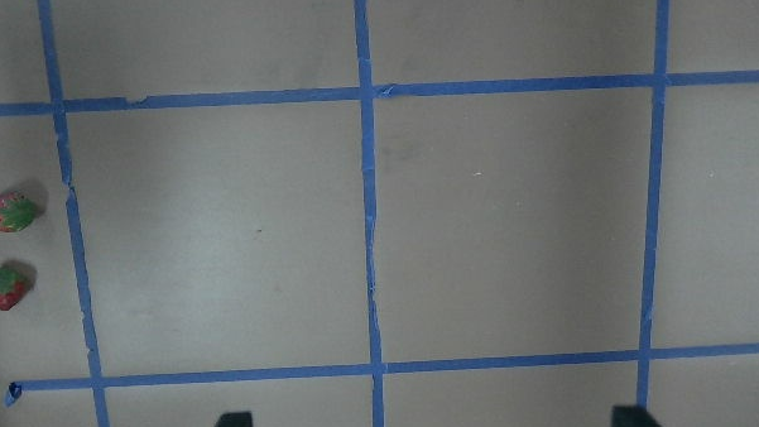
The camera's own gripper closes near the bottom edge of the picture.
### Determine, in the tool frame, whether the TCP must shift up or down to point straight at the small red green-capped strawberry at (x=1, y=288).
Down.

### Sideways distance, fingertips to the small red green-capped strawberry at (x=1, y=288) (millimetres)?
324 millimetres to the left.

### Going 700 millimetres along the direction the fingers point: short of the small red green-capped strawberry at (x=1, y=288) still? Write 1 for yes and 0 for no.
0

